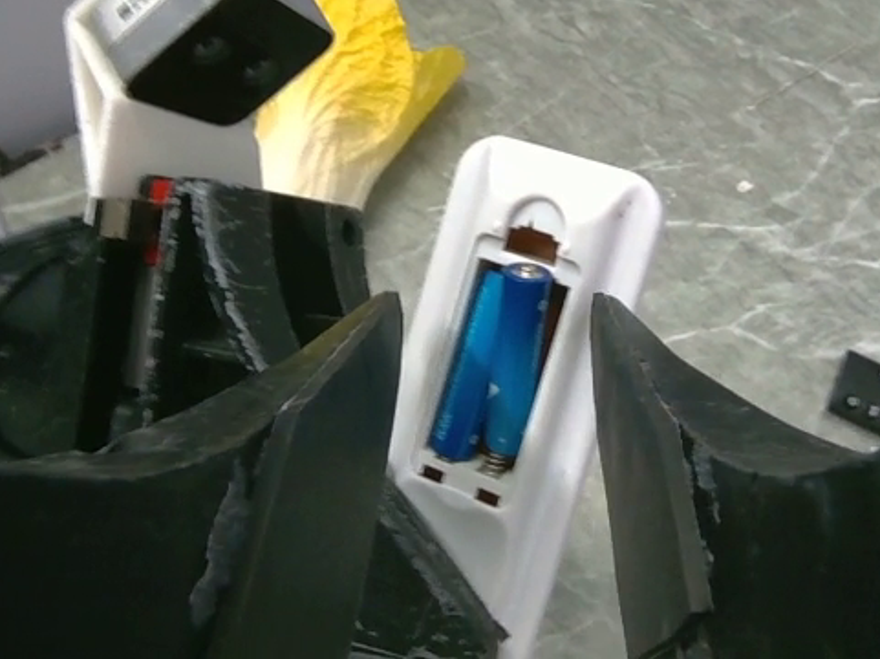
What distance is the blue battery at column 515, row 368 from the robot's fingertips? Give it in metres. 0.014
